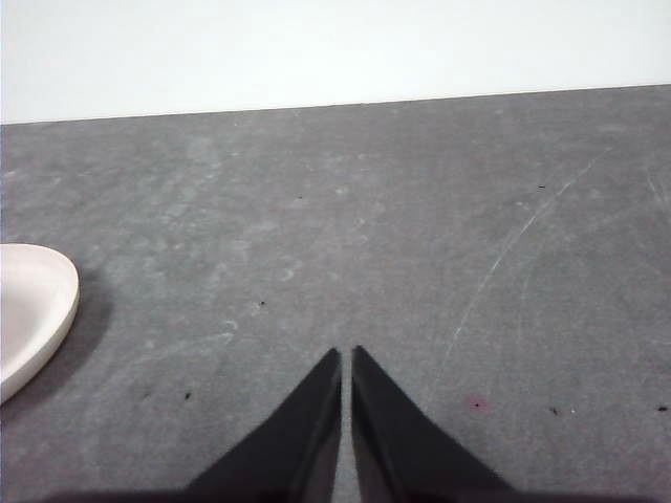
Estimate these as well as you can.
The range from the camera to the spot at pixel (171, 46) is 0.671 meters.
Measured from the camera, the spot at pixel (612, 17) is 0.619 meters away.
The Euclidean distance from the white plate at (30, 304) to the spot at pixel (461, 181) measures 0.380 meters.
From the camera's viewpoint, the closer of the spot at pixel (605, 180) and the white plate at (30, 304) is the white plate at (30, 304).
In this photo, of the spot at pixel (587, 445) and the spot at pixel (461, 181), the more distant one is the spot at pixel (461, 181).
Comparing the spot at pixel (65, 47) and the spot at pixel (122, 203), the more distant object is the spot at pixel (65, 47).
